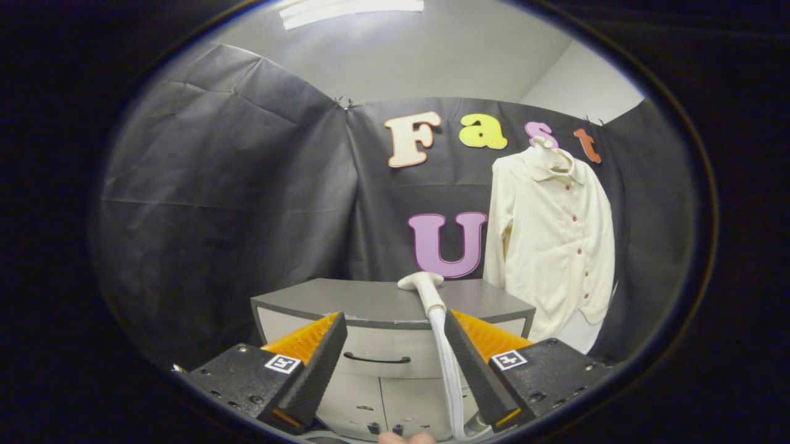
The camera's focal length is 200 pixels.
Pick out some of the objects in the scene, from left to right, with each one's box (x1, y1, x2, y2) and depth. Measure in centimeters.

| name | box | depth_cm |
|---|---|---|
| purple letter U | [409, 212, 487, 278] | 79.4 |
| yellow letter a | [459, 113, 507, 149] | 79.7 |
| cream button-up shirt | [483, 147, 615, 342] | 38.4 |
| purple letter s | [525, 121, 560, 149] | 76.4 |

